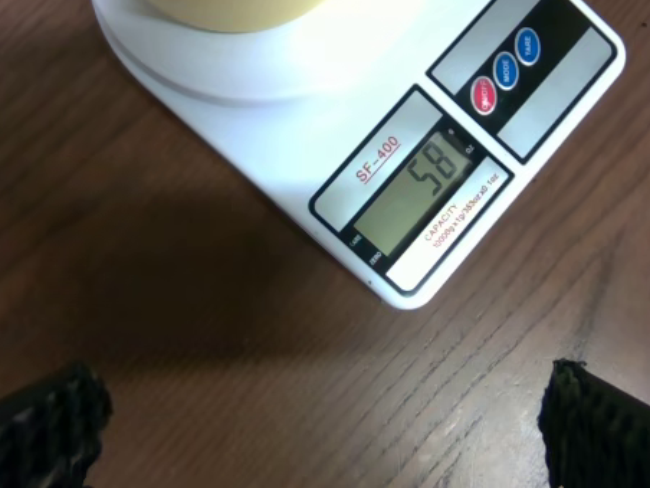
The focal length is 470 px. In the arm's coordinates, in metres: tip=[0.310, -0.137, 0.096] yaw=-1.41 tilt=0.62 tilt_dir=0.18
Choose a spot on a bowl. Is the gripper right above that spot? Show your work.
Bowl: at (246, 6)
Spot straight below the gripper: (330, 350)
Error right in the picture ≈ -0.026 m
Error up in the picture ≈ 0.109 m
Picture right, in the arm's axes = (cos(yaw), sin(yaw)) = (cos(-1.41), sin(-1.41)) = (0.160, -0.987)
Picture up, in the arm's axes = (-sin(yaw), cos(yaw)) = (0.987, 0.160)
Move = error right * picture right + error up * picture up = -0.026 * (0.160, -0.987) + 0.109 * (0.987, 0.160) = (0.103, 0.043) m
Target = tip + move = (0.310, -0.137) + (0.103, 0.043) = (0.413, -0.094) m
Length of the move = sqrt(0.103^2 + 0.043^2) = 0.112 m
Lined up (within 0.02 m)? 0.112 >= 0.02, so no
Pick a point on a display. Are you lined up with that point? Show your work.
Display: at (435, 170)
Spot straight below the gripper: (330, 350)
Error right in the picture ≈ 0.042 m
Error up in the picture ≈ 0.072 m
Picture right, in the arm's axes = (cos(yaw), sin(yaw)) = (cos(-1.41), sin(-1.41)) = (0.160, -0.987)
Picture up, in the arm's axes = (-sin(yaw), cos(yaw)) = (0.987, 0.160)
Move = error right * picture right + error up * picture up = 0.042 * (0.160, -0.987) + 0.072 * (0.987, 0.160) = (0.078, -0.030) m
Target = tip + move = (0.310, -0.137) + (0.078, -0.030) = (0.388, -0.167) m
Length of the move = sqrt(0.078^2 + (-0.030)^2) = 0.084 m
Lined up (within 0.02 m)? 0.084 >= 0.02, so no
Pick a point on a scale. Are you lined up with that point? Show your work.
Scale: at (390, 108)
Spot straight below the gripper: (330, 350)
Error right in the picture ≈ 0.024 m
Error up in the picture ≈ 0.096 m
Picture right, in the arm's axes = (cos(yaw), sin(yaw)) = (cos(-1.41), sin(-1.41)) = (0.160, -0.987)
Picture up, in the arm's axes = (-sin(yaw), cos(yaw)) = (0.987, 0.160)
Move = error right * picture right + error up * picture up = 0.024 * (0.160, -0.987) + 0.096 * (0.987, 0.160) = (0.099, -0.008) m
Target = tip + move = (0.310, -0.137) + (0.099, -0.008) = (0.409, -0.145) m
Length of the move = sqrt(0.099^2 + (-0.008)^2) = 0.099 m
Lined up (within 0.02 m)? 0.099 >= 0.02, so no
